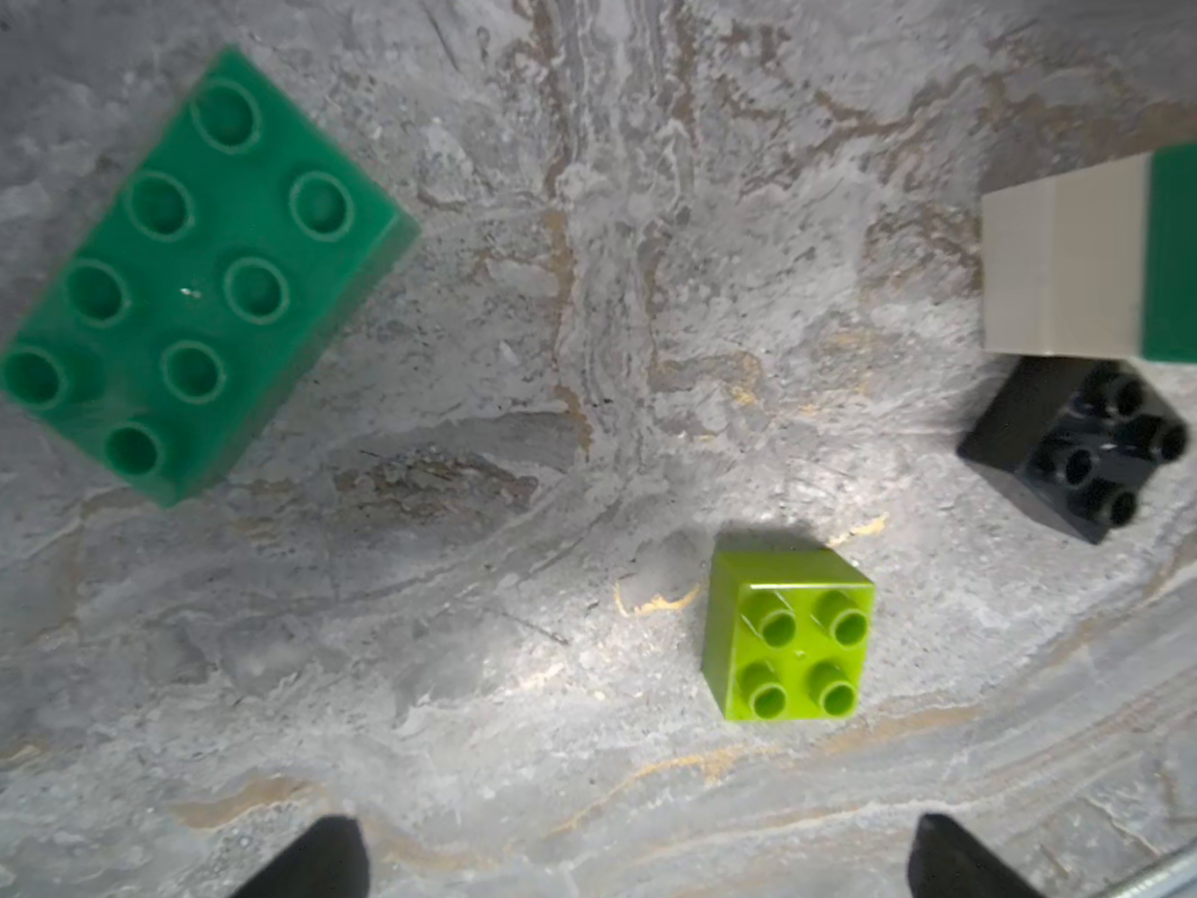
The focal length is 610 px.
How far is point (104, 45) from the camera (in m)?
0.101
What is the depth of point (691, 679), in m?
0.152
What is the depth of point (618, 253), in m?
0.123
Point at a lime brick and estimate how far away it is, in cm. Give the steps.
Position in the image: (204, 294)
Opposite edges: (88, 455), (323, 137)
Size in the image = √((323 − 88)² + (455 − 137)²) = 395 px
Actual size ≈ 6.2 cm
Depth = focal length × actual size / size in the image = 610 × 6.2 / 395 = 9.6 cm
